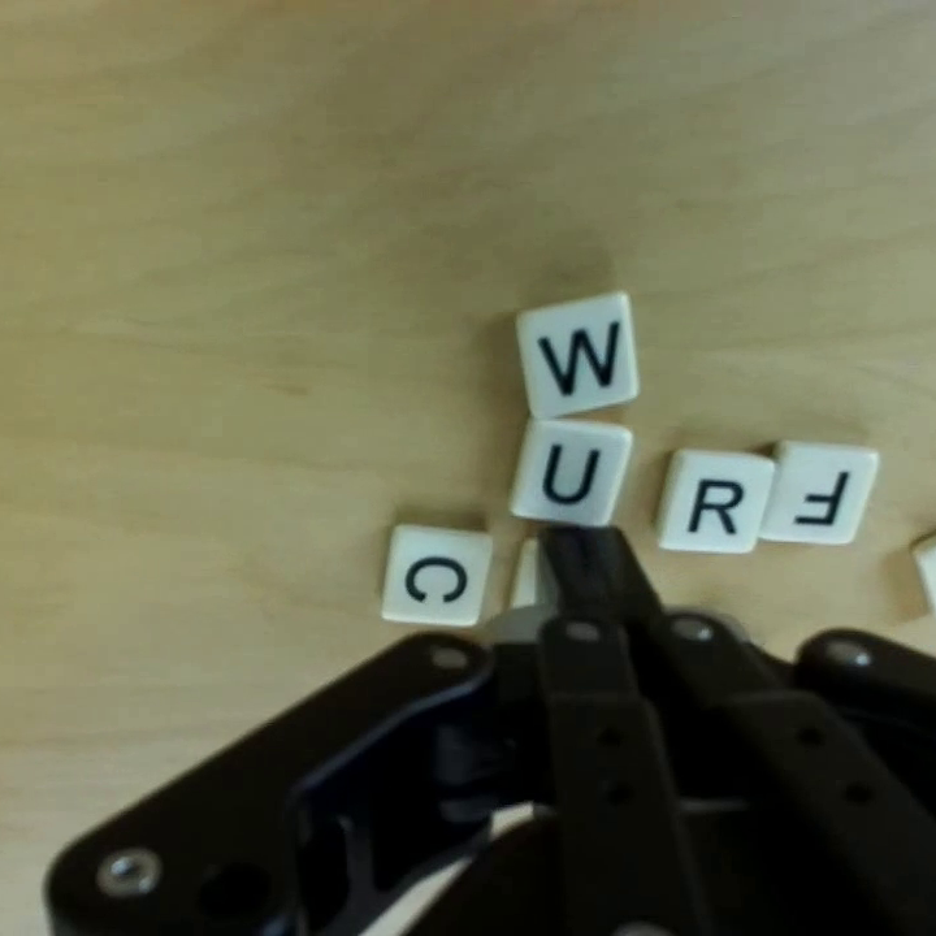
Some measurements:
The width of the tile at (580, 368) is 19 mm.
The tile at (580, 368) has a depth from the camera of 160 mm.
